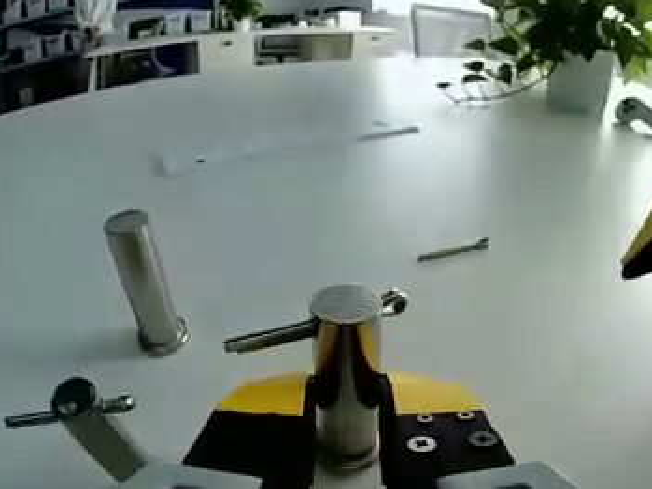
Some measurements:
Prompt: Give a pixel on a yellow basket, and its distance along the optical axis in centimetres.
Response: This image doesn't seem to have a yellow basket in it.

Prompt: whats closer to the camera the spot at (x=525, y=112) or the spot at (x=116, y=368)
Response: In the depth comparison of the spot at (x=525, y=112) and the spot at (x=116, y=368), the closer one is the spot at (x=116, y=368).

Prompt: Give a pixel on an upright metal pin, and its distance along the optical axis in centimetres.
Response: (x=348, y=361), 10.6 cm

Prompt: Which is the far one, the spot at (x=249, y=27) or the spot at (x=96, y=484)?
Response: Comparing the spot at (x=249, y=27) with the spot at (x=96, y=484), the object at greater depth is the spot at (x=249, y=27).

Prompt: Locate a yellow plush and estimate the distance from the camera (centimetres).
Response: No yellow plush in view, so I can't say.

